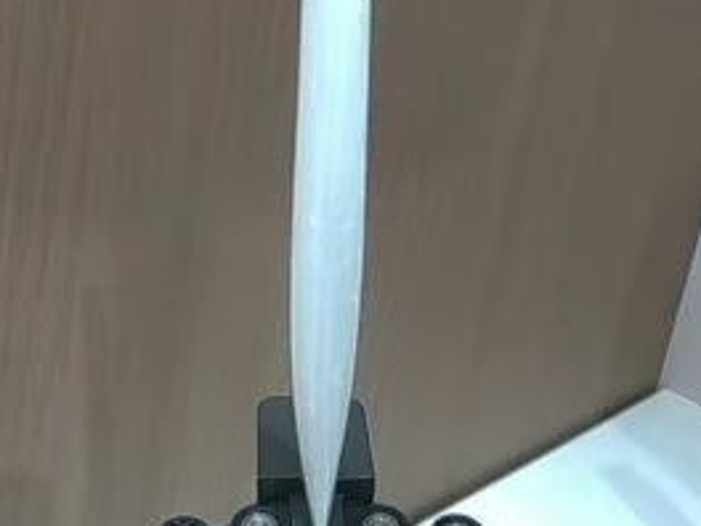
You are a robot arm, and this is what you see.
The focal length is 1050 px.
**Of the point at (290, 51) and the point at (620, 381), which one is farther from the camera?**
point at (620, 381)

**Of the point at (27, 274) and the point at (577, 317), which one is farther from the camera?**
point at (577, 317)

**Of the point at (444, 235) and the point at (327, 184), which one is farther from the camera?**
point at (444, 235)

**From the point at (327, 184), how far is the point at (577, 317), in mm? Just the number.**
521

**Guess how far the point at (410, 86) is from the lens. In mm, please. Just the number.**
431

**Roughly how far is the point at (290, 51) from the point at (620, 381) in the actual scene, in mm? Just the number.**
471

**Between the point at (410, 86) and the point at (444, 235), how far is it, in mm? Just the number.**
90

